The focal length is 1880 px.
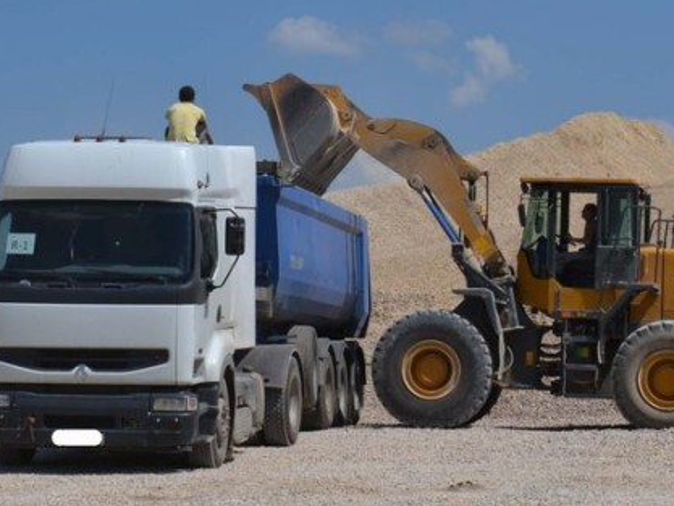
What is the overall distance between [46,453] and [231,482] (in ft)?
11.8

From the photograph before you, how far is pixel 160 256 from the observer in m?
17.3

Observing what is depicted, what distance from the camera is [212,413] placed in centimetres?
1773

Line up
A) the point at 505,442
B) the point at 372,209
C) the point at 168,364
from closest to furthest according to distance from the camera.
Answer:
the point at 168,364, the point at 505,442, the point at 372,209

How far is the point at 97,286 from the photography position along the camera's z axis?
1728cm

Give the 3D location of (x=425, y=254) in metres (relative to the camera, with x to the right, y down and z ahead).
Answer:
(2.46, 0.05, 52.02)

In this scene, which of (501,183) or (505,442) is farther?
(501,183)

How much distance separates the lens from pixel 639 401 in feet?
76.1

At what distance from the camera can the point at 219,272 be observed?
58.9 feet

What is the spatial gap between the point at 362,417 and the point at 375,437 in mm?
4593

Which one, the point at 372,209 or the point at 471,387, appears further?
the point at 372,209

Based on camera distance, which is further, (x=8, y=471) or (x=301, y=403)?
(x=301, y=403)

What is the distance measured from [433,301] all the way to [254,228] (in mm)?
16636

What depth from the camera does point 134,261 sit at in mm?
17333

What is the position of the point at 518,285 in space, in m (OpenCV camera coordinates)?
(2.35, 0.42, 24.30)

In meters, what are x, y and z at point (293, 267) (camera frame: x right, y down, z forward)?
(-0.49, 0.16, 21.26)

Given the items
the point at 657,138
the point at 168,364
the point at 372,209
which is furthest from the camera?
the point at 657,138

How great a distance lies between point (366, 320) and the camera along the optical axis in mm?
26822

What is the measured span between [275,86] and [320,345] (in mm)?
3328

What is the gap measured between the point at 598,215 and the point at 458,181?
6.81 ft

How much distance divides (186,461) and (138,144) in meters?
3.21

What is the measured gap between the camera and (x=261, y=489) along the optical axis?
54.0 feet

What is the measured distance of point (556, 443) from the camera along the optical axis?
70.6ft
